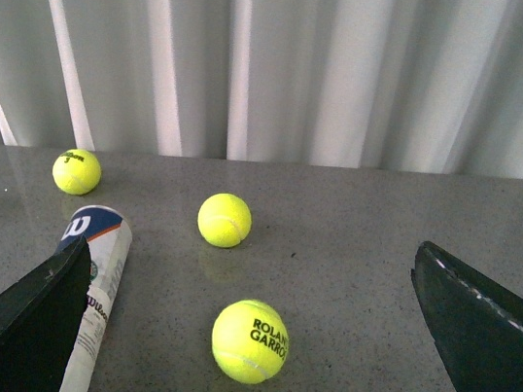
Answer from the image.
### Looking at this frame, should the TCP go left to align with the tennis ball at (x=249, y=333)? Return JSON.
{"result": false}

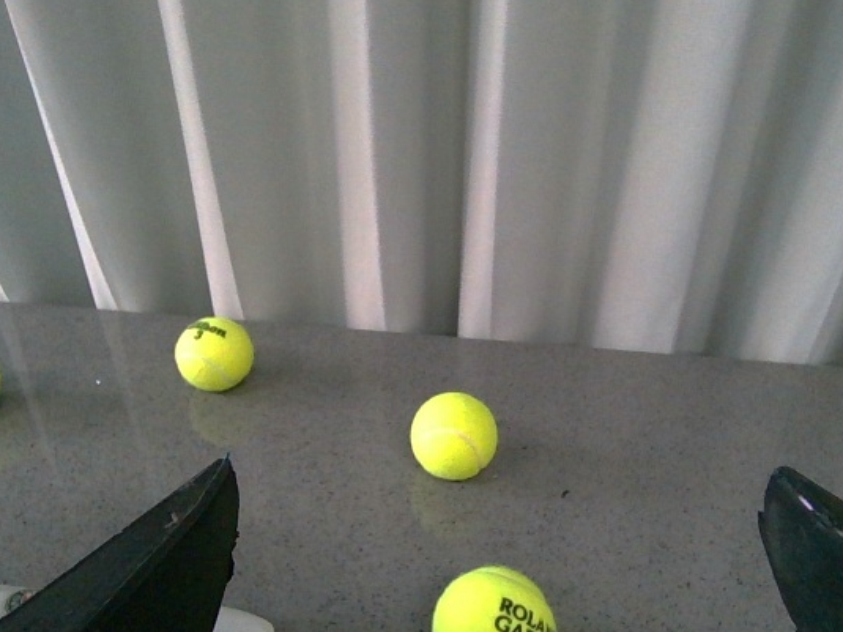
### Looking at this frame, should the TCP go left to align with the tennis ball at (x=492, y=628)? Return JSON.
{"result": false}

